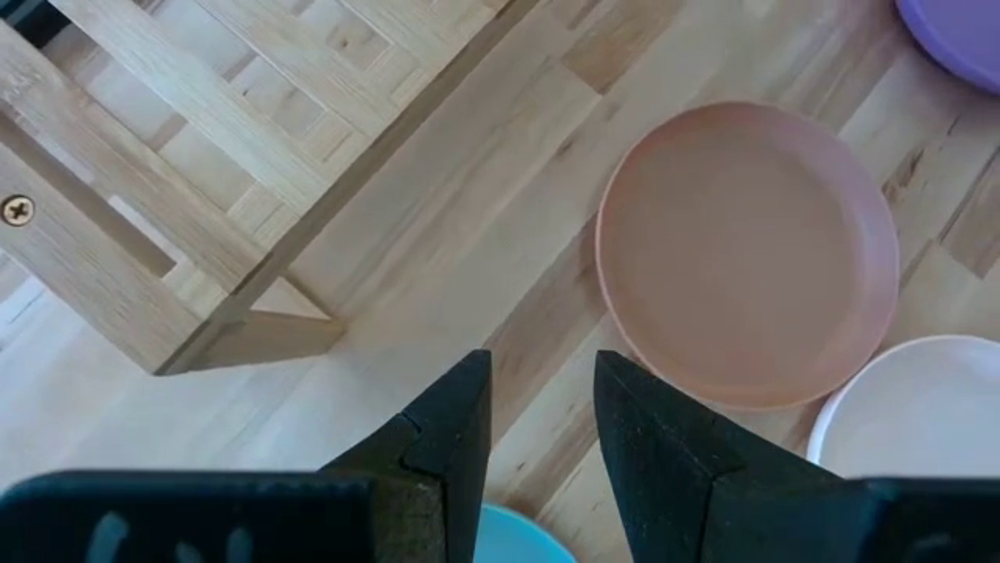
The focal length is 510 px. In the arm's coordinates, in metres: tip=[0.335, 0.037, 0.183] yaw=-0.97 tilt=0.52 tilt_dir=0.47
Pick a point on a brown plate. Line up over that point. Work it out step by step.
Brown plate: at (747, 247)
Going straight down, the gripper lands at: (499, 371)
Error right in the picture ≈ 0.159 m
Error up in the picture ≈ 0.076 m
Picture right, in the arm's axes = (cos(yaw), sin(yaw)) = (cos(-0.97), sin(-0.97)) = (0.565, -0.825)
Picture up, in the arm's axes = (-sin(yaw), cos(yaw)) = (0.825, 0.565)
Move = error right * picture right + error up * picture up = 0.159 * (0.565, -0.825) + 0.076 * (0.825, 0.565) = (0.153, -0.088) m
New position = tip + move = (0.335, 0.037) + (0.153, -0.088) = (0.488, -0.051) m
Distance to move = sqrt(0.153^2 + (-0.088)^2) = 0.177 m
Lined up before moving (within 0.02 m)? 0.177 >= 0.02, so no
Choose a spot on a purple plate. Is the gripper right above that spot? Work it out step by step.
Purple plate: at (971, 30)
Going straight down, the gripper lands at: (499, 371)
Error right in the picture ≈ 0.327 m
Error up in the picture ≈ 0.230 m
Picture right, in the arm's axes = (cos(yaw), sin(yaw)) = (cos(-0.97), sin(-0.97)) = (0.565, -0.825)
Picture up, in the arm's axes = (-sin(yaw), cos(yaw)) = (0.825, 0.565)
Move = error right * picture right + error up * picture up = 0.327 * (0.565, -0.825) + 0.230 * (0.825, 0.565) = (0.375, -0.140) m
New position = tip + move = (0.335, 0.037) + (0.375, -0.140) = (0.710, -0.103) m
Distance to move = sqrt(0.375^2 + (-0.140)^2) = 0.400 m
Lined up (within 0.02 m)? 0.400 >= 0.02, so no
